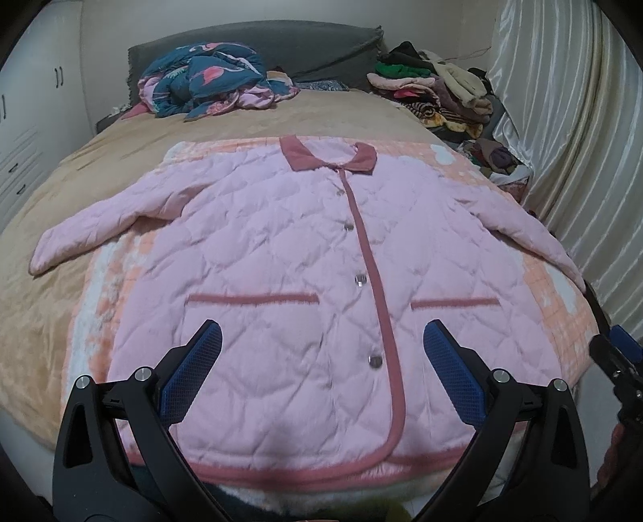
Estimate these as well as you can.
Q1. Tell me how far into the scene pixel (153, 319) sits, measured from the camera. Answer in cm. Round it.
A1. 21 cm

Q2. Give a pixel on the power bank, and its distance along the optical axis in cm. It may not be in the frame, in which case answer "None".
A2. None

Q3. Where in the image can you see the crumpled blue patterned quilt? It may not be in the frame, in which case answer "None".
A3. (209, 84)

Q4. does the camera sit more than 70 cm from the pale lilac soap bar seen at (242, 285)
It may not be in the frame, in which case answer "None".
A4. None

